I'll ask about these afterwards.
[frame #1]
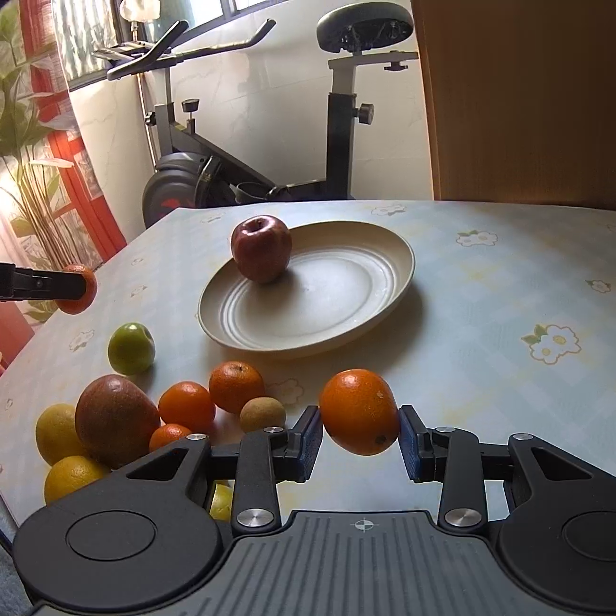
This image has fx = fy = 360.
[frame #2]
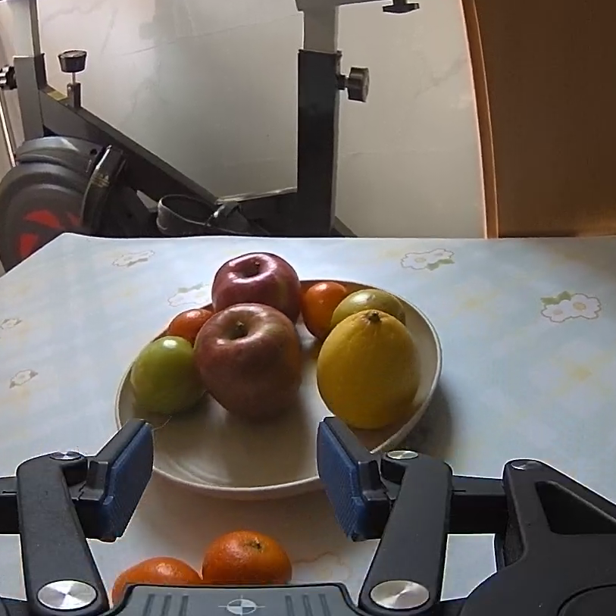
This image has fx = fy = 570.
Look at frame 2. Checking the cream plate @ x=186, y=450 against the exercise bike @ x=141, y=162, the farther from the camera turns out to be the exercise bike.
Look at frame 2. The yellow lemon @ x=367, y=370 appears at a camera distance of 10.7 inches.
